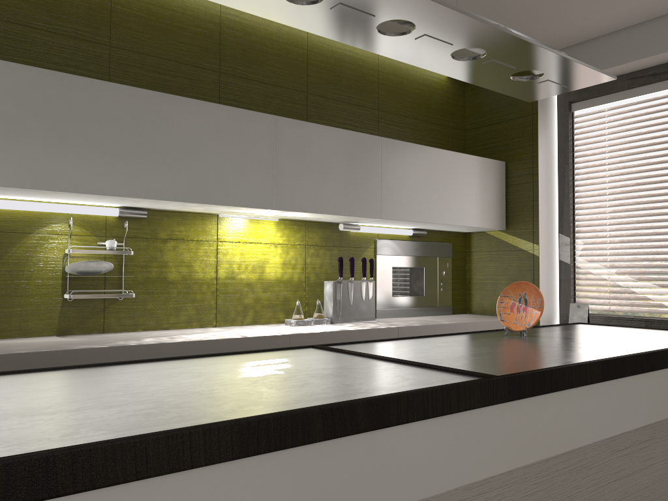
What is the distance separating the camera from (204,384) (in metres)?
1.11

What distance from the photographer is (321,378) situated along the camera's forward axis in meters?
1.19

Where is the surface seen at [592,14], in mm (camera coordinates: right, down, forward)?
(1311, -1195, 2931)

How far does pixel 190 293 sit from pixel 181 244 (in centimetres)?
23

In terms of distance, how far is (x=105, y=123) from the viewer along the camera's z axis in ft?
7.11

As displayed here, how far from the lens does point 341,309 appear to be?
120 inches

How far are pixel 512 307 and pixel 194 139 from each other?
4.66 feet

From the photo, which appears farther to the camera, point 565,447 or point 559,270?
point 559,270

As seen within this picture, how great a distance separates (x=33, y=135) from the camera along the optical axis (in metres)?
2.02

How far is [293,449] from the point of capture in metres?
0.88

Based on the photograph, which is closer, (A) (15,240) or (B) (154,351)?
(B) (154,351)

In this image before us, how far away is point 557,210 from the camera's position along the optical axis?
11.8 feet

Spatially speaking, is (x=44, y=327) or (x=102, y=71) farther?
(x=102, y=71)

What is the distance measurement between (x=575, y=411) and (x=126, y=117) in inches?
72.3

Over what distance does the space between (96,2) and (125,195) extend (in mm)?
927

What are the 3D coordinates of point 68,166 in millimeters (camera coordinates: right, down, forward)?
(-955, -302, 2083)

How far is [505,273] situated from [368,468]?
2.88m

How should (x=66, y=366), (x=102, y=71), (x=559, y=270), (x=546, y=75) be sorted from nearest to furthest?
1. (x=66, y=366)
2. (x=546, y=75)
3. (x=102, y=71)
4. (x=559, y=270)

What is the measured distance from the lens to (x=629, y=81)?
127 inches

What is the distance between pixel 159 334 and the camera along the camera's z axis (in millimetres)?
2423

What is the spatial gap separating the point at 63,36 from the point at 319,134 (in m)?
1.16

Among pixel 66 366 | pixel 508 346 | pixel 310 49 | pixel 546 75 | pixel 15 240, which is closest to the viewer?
pixel 66 366

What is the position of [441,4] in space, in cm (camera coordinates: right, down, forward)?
(26, -59, 138)
